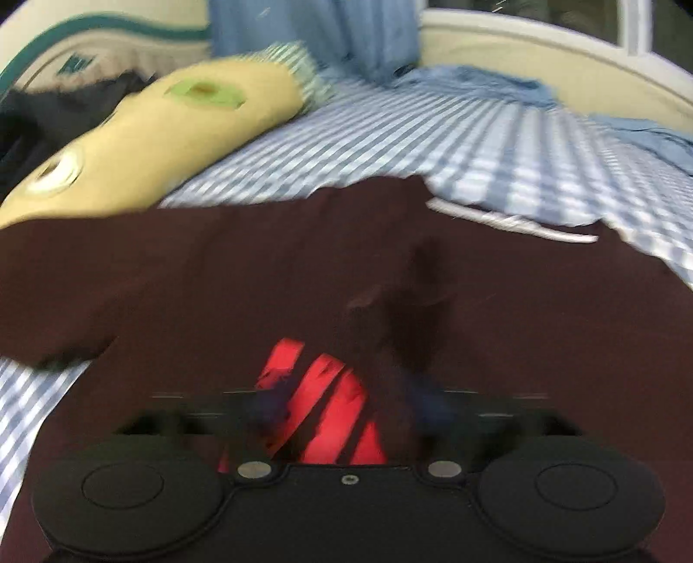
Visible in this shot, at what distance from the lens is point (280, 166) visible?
0.45 m

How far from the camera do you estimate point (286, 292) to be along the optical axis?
0.20 m

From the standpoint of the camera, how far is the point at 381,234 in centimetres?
24.6

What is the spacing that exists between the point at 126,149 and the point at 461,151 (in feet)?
1.66

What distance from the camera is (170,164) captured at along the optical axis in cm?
39.9

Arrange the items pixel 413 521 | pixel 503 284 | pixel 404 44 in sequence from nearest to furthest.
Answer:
1. pixel 413 521
2. pixel 503 284
3. pixel 404 44

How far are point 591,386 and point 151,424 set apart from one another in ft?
0.68

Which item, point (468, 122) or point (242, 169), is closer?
point (242, 169)

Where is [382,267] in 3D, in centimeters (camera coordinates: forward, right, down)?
(21.8, 2.1, -2.1)

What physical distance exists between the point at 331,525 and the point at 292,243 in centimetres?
21.8

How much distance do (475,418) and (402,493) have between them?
3.5cm

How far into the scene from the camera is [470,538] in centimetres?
3.8

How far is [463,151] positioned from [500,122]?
265mm

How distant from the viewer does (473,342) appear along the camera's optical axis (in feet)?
0.57

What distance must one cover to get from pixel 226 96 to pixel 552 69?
104.0 cm

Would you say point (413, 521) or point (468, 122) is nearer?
point (413, 521)

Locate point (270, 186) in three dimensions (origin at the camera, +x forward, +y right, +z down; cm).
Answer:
(40.0, -10.6, -14.8)

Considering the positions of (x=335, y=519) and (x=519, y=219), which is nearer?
(x=335, y=519)

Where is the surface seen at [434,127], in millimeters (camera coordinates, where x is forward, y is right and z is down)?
(549, 160, -330)

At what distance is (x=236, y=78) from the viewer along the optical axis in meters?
0.50

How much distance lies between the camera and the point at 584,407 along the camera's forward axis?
137 mm

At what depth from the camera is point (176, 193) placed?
43.3 cm

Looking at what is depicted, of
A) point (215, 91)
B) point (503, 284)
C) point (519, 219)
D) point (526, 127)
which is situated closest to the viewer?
point (503, 284)
